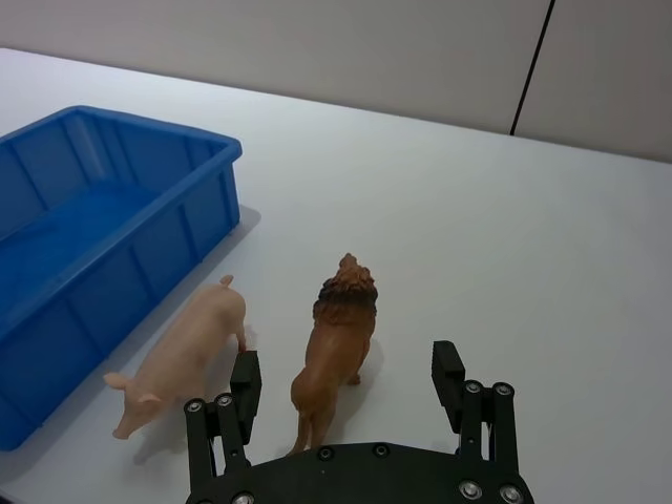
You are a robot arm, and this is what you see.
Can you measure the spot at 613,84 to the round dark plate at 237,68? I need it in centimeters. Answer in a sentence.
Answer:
I don't see any round dark plate in this image.
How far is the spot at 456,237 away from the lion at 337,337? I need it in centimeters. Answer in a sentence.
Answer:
The distance of the spot at 456,237 from the lion at 337,337 is about 18.0cm.
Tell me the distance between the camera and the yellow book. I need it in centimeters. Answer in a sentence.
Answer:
I can't find the yellow book in this picture.
